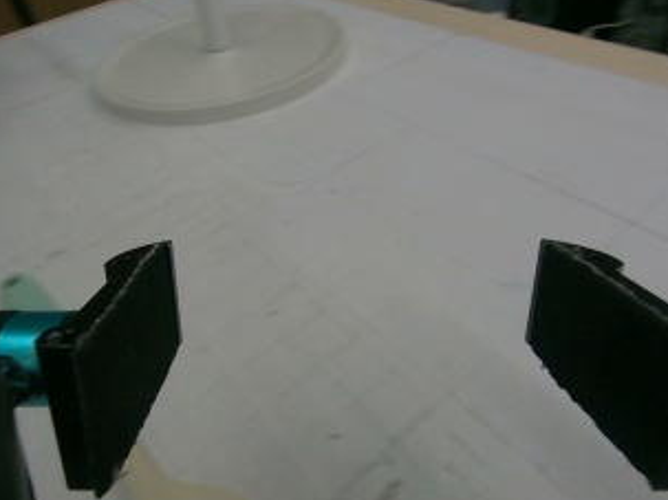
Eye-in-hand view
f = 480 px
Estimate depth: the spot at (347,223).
From where the picture was taken, the spot at (347,223) is about 238 mm away.
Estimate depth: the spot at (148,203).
From where the picture was taken, the spot at (148,203) is about 264 mm away.
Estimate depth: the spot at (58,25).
From where the picture was taken, the spot at (58,25) is about 523 mm away.
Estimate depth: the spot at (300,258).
From where the picture was taken, the spot at (300,258) is about 223 mm away.
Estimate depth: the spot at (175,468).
From where the picture was taken, the spot at (175,468) is about 157 mm away.
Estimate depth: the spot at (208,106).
From where the picture was taken, the spot at (208,106) is about 318 mm away.
